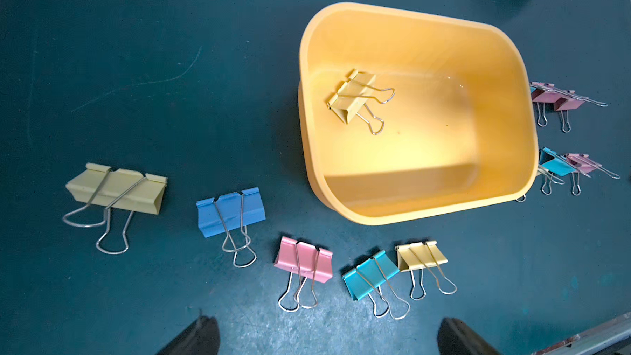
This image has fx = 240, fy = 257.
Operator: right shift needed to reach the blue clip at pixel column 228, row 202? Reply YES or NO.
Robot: NO
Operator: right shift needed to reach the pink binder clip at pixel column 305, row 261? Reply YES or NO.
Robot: NO
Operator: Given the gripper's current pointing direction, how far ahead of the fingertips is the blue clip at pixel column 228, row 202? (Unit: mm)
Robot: The blue clip at pixel column 228, row 202: 114 mm.
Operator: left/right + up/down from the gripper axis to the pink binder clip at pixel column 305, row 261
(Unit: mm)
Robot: Shift 21 mm to the left and 54 mm down.
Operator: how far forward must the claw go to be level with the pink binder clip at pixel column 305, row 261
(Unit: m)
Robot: It's 0.102 m.
